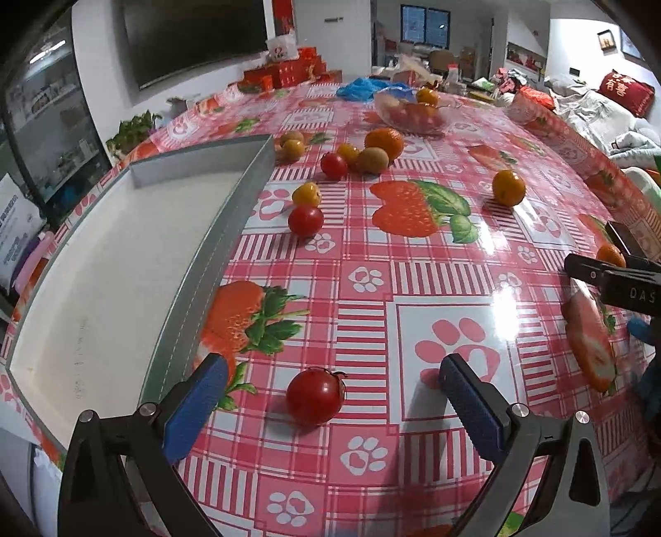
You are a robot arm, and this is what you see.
How far away does point (267, 323) sit from the point where this was shot? No need to be exact.
=> About 0.13 m
How far is point (372, 281) away from point (514, 336)? No need to be exact.
=> About 0.09 m
hey which is further back, point (473, 211) or point (514, 336)
=> Point (473, 211)
Looking at this photo, what's the depth of point (340, 258)? No need to be exact.
=> About 0.16 m
Would you say point (476, 156) is behind point (361, 167), depth-wise, from the camera's view?
=> Yes
What's the depth of point (372, 281) in this frame? No need to be exact.
=> About 0.15 m
how far away is point (340, 258) from point (361, 167)
No need to be exact.
=> About 0.11 m
